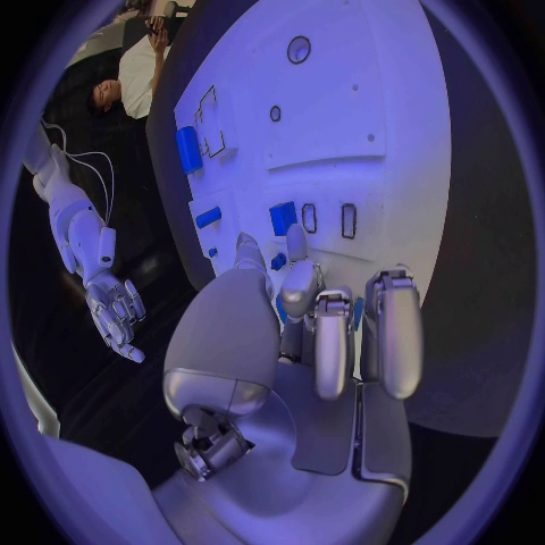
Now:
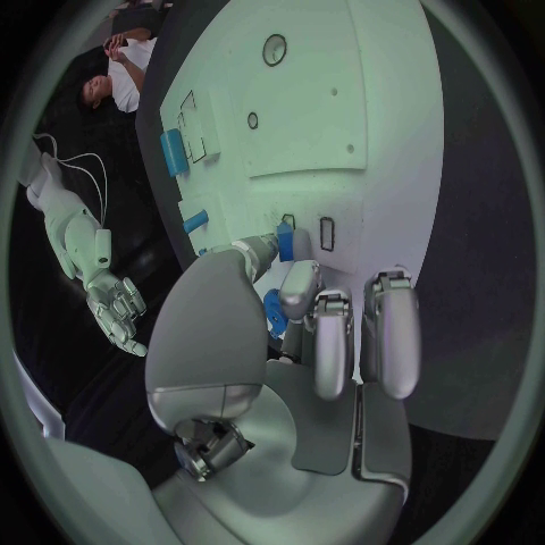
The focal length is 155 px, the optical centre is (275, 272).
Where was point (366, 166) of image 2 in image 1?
[385, 153]
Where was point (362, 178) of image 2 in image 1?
[382, 166]
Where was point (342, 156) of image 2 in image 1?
[363, 144]
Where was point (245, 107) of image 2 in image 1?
[268, 101]
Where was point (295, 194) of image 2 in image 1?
[317, 183]
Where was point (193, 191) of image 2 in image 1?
[206, 188]
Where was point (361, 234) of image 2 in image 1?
[381, 220]
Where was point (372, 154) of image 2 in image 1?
[390, 144]
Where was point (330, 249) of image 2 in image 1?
[352, 236]
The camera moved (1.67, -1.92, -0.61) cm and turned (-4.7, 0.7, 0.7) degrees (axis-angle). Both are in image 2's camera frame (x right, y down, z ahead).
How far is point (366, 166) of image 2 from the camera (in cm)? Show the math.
Match in image 1: (385, 153)
Lens distortion: too large to triangulate
Depth ≈ 8.3 cm
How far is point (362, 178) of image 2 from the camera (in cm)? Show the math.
Match in image 1: (382, 166)
Lens distortion: too large to triangulate
Depth ≈ 9.1 cm
